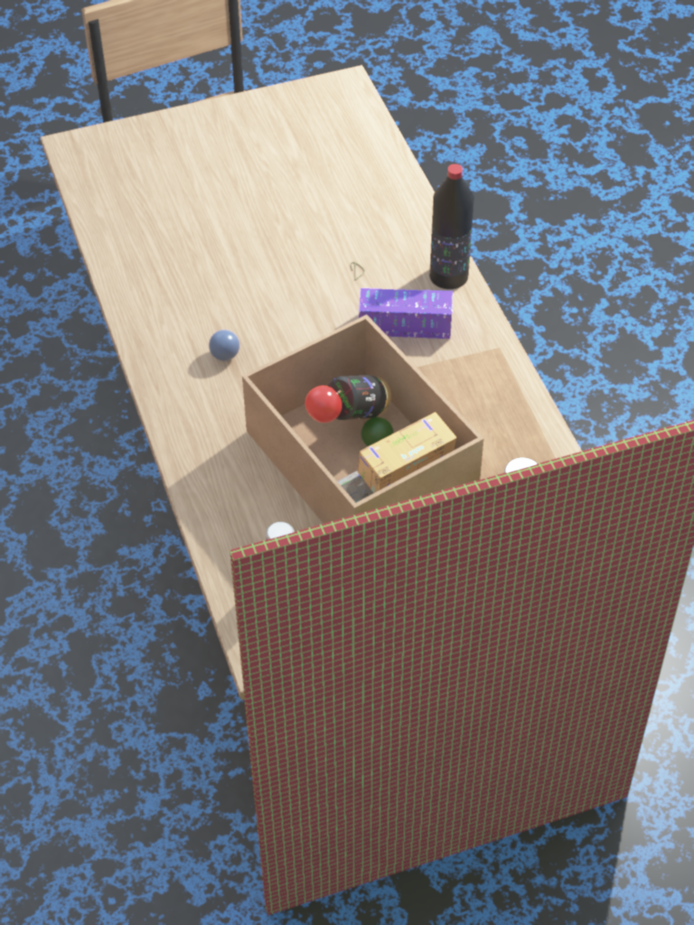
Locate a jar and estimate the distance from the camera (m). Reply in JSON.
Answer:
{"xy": [361, 396], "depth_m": 3.329}

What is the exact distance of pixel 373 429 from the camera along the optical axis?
3.378 metres

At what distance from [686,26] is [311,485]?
9.741ft

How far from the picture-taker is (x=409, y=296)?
3601mm

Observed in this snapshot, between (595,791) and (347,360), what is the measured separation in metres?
1.098

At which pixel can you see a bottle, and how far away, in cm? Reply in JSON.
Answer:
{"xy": [451, 231], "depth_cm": 358.8}

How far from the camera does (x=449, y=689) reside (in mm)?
3119

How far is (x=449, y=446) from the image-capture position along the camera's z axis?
3250 mm

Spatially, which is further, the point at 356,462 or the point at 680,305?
the point at 680,305

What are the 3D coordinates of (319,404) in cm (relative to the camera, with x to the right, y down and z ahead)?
(-5.4, -11.4, 328.7)

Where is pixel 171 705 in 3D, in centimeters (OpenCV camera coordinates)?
(-41.1, 56.7, 391.9)

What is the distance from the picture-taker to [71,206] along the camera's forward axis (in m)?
3.901

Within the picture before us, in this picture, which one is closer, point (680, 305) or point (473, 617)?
point (473, 617)

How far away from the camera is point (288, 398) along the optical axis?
345.9cm

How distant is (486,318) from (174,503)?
0.825 metres

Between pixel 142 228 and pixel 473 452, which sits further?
pixel 142 228

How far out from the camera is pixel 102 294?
3.718 metres

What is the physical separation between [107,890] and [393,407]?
121.6 centimetres

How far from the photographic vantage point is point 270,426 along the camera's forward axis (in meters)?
3.320
